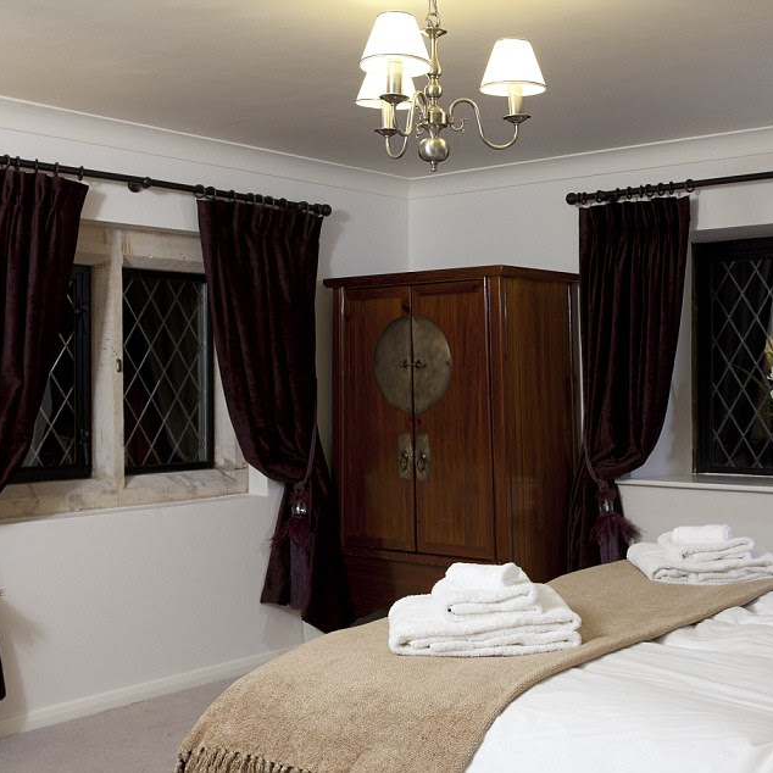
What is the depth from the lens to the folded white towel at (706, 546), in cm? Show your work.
Opposite edges: (657, 543), (755, 547)
Real span parallel to the image plane ≈ 28.4 cm
Span in pixels = √((755 − 657)² + (547 − 543)²) = 98 px
Focal length ≈ 1100 px
Distance from the camera = focal length × real span ÷ span in pixels = 1100 × 28.4 ÷ 98 = 318.8 cm
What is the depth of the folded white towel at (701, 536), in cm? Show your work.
Opposite edges: (669, 537), (732, 532)
Real span parallel to the image plane ≈ 18.4 cm
Span in pixels = √((732 − 669)² + (537 − 532)²) = 63 px
Distance from the camera = focal length × real span ÷ span in pixels = 1100 × 18.4 ÷ 63 = 321.3 cm
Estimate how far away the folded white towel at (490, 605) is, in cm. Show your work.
Opposite edges: (444, 611), (538, 597)
Real span parallel to the image plane ≈ 21.0 cm
Span in pixels = √((538 − 444)² + (611 − 597)²) = 95 px
Distance from the camera = focal length × real span ÷ span in pixels = 1100 × 21.0 ÷ 95 = 243.2 cm
